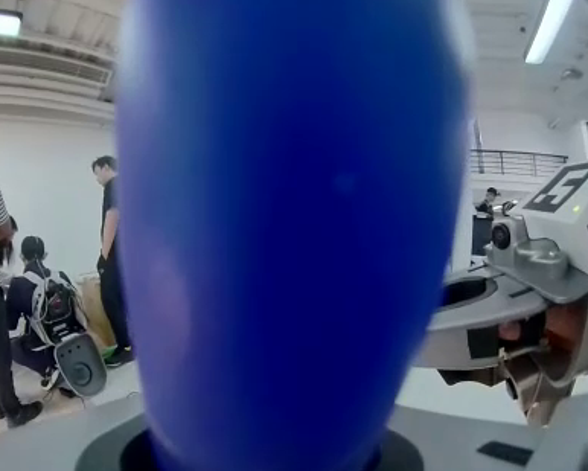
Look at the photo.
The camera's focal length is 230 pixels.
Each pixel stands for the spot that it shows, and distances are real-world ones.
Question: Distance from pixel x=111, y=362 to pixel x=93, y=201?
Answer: 1.89m

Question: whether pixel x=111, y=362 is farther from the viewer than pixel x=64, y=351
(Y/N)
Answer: Y

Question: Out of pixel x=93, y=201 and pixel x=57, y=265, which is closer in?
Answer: pixel x=57, y=265

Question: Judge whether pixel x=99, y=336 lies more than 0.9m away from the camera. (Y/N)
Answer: Y

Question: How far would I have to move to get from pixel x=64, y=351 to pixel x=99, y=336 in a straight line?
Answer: 0.96m

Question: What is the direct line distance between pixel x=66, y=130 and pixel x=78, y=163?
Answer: 0.44m

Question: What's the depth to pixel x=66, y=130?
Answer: 1.77m

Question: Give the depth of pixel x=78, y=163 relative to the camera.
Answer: 1.92m

